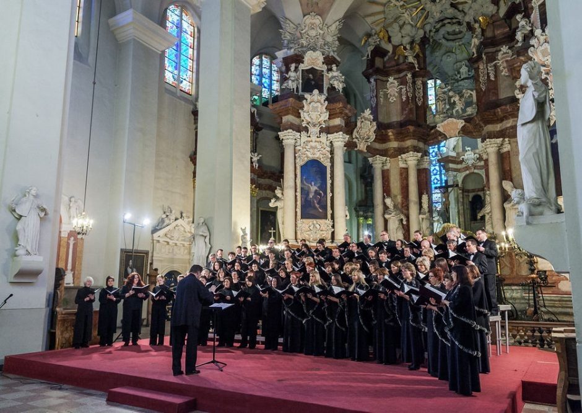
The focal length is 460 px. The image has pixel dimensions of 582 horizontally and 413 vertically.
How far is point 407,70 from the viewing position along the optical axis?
19891 mm

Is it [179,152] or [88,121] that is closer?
[88,121]

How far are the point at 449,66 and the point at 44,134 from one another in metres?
21.1

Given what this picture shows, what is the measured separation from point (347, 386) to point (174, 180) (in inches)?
550

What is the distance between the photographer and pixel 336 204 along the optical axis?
55.7ft

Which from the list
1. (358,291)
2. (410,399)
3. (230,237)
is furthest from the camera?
(230,237)

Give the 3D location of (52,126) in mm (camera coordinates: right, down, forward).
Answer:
(-4624, -1545, 8930)

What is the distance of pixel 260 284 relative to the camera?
935 centimetres

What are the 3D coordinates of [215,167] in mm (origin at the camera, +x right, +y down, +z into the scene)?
(-2235, -1168, 13656)

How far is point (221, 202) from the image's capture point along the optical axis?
13.4 m

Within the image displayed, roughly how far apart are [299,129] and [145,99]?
18.7 feet

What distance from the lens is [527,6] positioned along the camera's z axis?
16422mm

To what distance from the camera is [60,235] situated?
44.9 ft

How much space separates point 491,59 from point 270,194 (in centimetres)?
1062

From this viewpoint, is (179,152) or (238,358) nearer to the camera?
(238,358)

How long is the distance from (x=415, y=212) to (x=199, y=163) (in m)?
9.43

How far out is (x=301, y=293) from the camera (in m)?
7.96

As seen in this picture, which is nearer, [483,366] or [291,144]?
[483,366]

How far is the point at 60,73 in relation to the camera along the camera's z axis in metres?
9.19

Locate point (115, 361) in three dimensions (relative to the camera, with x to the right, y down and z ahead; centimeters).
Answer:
(-267, 236, 700)

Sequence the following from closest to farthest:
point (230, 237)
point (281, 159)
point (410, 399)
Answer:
point (410, 399) < point (230, 237) < point (281, 159)

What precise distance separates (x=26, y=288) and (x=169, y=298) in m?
2.53

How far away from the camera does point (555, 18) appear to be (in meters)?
4.29
